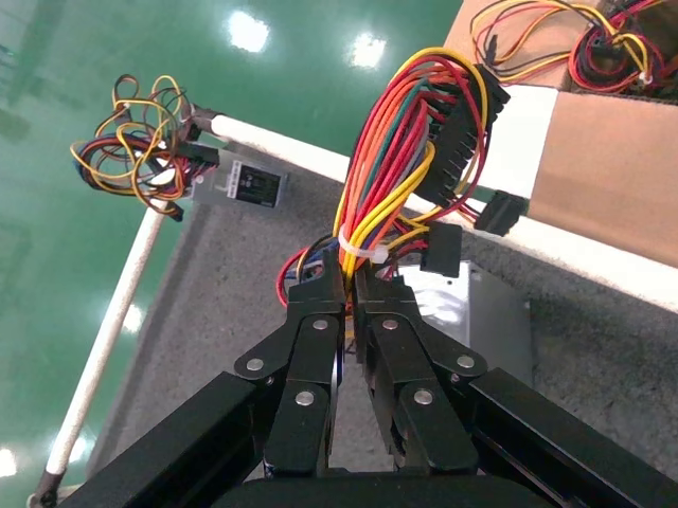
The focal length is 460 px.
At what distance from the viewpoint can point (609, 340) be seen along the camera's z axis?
38.3 cm

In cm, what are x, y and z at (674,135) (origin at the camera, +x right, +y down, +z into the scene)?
(23.9, -8.4, 33.9)

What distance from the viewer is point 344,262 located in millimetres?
162

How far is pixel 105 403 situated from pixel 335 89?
1495 mm

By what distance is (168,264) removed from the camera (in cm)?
77.5

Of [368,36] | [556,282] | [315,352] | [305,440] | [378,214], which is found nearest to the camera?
[305,440]

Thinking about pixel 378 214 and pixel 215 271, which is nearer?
pixel 378 214

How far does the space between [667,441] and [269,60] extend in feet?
6.839

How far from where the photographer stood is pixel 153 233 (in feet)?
2.319

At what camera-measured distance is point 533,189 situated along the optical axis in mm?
430

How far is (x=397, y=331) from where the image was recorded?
0.403 ft

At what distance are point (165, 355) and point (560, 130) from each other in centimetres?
64.5

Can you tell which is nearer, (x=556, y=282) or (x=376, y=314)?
(x=376, y=314)

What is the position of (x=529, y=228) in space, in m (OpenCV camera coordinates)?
(0.148, -0.020, 0.367)

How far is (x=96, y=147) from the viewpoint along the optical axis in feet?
1.536

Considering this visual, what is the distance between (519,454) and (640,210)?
1.119 feet

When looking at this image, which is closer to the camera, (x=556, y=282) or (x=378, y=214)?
(x=378, y=214)

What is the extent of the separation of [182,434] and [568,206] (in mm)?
402

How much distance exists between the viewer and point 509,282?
0.436 m

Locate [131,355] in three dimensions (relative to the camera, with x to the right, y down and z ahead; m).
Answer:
(-0.367, 0.179, 0.793)

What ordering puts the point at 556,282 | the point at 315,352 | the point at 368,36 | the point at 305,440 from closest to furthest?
the point at 305,440, the point at 315,352, the point at 556,282, the point at 368,36

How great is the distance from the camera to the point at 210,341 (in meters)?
0.688

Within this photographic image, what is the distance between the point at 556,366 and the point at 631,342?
60 millimetres
